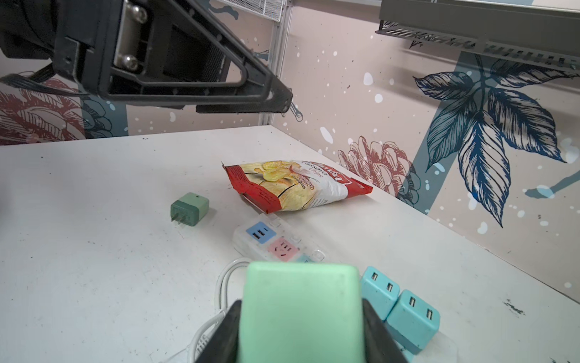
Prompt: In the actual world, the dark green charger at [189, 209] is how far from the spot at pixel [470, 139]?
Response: about 60.5 centimetres

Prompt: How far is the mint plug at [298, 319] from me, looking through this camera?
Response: about 7.7 centimetres

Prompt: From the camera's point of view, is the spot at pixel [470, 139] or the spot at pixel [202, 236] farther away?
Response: the spot at pixel [470, 139]

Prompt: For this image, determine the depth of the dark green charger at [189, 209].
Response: about 37.4 centimetres

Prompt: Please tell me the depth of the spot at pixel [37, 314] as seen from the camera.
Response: about 24.6 centimetres

